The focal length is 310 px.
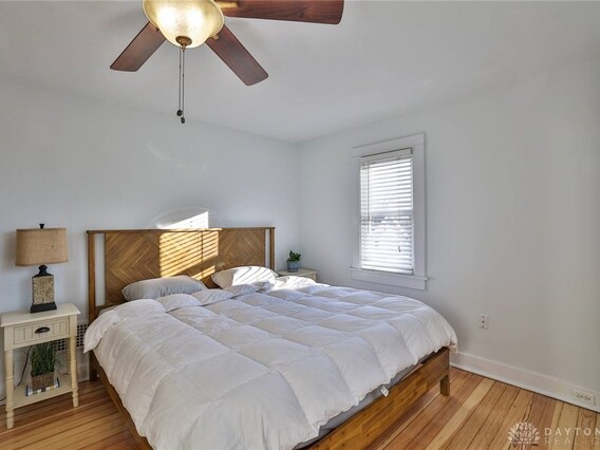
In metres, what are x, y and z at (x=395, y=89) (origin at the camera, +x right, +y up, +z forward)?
(0.85, 1.21, 2.83)

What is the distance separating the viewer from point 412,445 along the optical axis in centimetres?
197

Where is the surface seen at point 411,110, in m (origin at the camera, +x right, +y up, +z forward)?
(1.17, 1.21, 3.36)

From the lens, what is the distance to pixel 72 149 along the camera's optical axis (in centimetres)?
269

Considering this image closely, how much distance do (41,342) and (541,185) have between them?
4059mm

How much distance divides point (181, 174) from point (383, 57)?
2318mm

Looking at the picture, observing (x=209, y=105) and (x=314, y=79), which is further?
(x=209, y=105)

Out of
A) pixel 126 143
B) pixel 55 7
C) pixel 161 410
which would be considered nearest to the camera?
pixel 161 410

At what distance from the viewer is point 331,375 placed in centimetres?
155

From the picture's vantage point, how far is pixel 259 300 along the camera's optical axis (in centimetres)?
276

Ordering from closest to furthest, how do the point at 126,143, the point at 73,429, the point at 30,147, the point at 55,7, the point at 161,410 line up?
the point at 161,410
the point at 55,7
the point at 73,429
the point at 30,147
the point at 126,143

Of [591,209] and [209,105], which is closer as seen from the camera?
[591,209]

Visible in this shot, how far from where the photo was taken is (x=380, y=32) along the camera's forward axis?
1.97 metres

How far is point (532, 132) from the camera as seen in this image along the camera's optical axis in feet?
8.71

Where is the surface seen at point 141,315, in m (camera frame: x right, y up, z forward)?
(-1.17, -0.66, 2.24)

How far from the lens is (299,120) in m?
3.63

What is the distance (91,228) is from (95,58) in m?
1.44

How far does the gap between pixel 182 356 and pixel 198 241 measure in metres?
1.97

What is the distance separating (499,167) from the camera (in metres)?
2.83

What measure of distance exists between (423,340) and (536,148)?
6.06 ft

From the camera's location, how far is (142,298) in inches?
104

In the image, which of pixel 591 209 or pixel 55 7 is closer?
pixel 55 7

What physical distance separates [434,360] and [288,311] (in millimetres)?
1140
